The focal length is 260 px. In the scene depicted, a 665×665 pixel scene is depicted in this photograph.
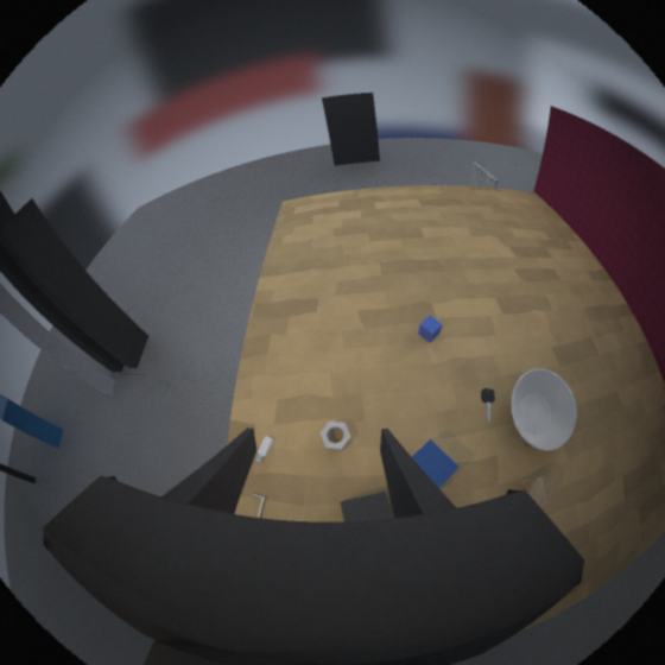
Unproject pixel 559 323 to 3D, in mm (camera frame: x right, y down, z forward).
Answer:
(474, -19, 387)

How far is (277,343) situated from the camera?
472 millimetres

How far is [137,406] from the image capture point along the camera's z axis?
122.5 centimetres

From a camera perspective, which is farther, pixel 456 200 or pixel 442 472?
pixel 456 200

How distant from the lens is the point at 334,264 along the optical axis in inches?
22.55

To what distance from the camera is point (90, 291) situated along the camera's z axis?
1026mm

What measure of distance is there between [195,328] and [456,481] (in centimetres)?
162.4

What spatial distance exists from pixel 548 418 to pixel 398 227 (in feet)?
1.83

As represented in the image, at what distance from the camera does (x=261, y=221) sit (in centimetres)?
212.3

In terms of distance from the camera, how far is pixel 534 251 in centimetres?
51.1

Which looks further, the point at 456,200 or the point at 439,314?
the point at 456,200

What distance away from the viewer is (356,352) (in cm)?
43.5

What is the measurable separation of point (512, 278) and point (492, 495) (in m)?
0.45

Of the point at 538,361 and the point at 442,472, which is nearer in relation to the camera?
the point at 442,472

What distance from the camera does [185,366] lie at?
133.7cm

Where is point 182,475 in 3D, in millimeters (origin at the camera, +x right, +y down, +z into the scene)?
(-734, 699, 969)

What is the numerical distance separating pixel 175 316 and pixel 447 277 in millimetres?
1762
